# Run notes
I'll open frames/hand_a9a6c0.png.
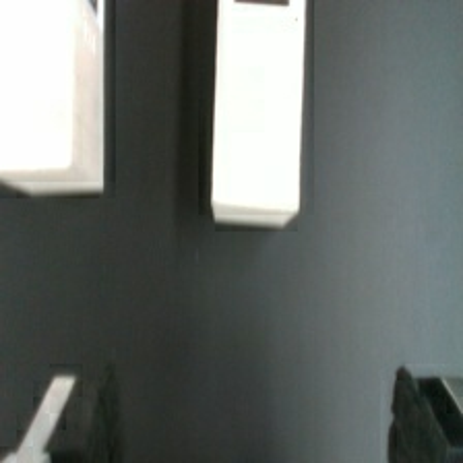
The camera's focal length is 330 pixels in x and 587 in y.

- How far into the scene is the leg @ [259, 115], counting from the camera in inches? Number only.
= 4.5
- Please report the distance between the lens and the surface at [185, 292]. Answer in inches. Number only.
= 5.5
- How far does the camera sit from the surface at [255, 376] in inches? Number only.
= 5.5
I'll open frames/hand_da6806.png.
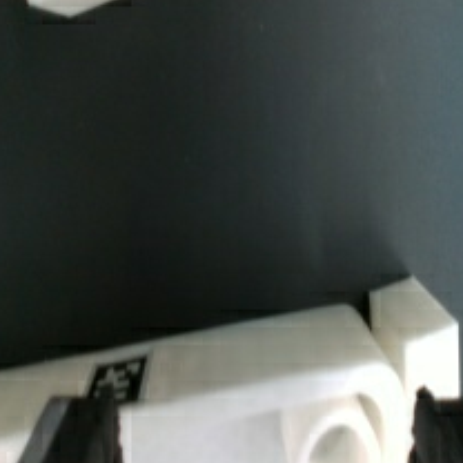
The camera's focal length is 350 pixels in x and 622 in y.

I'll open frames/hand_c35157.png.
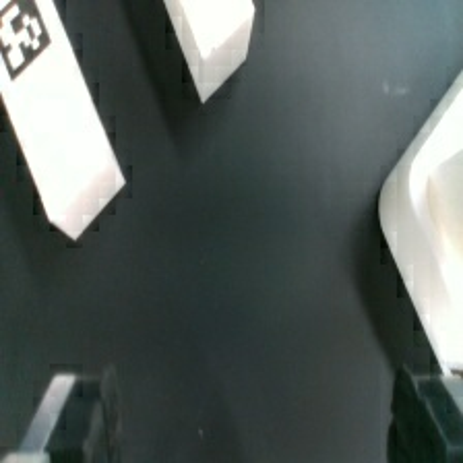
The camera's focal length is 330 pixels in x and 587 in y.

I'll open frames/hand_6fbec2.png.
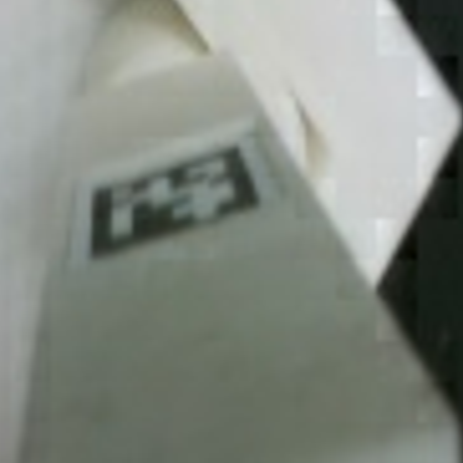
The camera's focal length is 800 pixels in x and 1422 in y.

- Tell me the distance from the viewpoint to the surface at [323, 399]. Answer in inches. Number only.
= 2.6
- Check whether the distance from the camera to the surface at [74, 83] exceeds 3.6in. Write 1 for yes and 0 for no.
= 1
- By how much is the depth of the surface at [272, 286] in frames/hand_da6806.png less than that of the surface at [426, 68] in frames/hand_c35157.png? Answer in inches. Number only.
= 2.0
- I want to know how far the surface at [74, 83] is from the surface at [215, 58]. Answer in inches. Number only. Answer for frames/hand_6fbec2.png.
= 1.7
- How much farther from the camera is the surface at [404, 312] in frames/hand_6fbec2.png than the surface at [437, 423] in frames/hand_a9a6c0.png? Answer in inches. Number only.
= 5.7
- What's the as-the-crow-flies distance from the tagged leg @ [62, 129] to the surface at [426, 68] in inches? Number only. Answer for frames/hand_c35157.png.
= 8.1
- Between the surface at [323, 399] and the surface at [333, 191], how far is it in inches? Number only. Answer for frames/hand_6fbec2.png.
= 4.2
